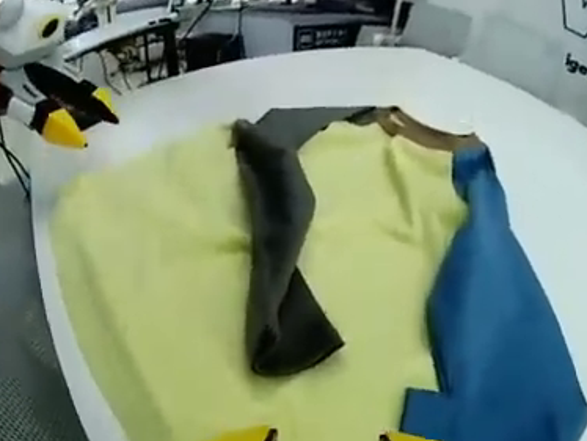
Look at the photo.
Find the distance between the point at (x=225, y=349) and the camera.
Approx. 0.172 m.

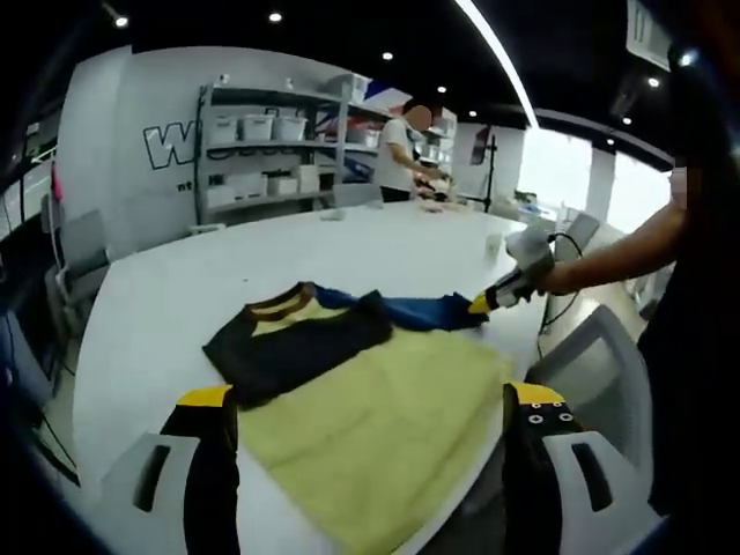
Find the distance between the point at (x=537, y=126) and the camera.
Approx. 3.770 m.

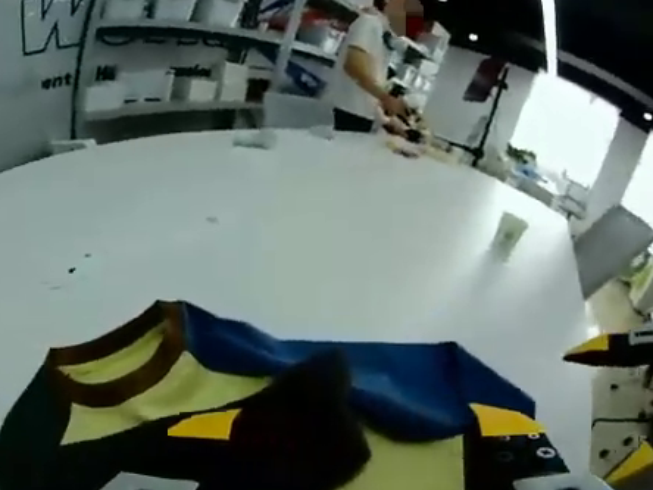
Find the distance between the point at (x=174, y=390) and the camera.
Approx. 0.199 m.

